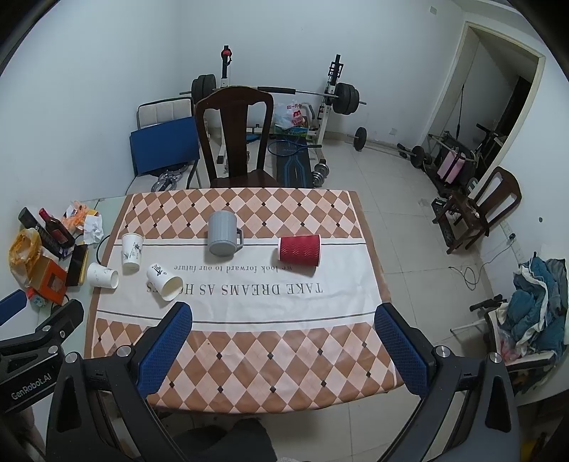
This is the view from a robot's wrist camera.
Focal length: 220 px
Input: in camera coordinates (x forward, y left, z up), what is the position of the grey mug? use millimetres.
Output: (548, 151, 11)
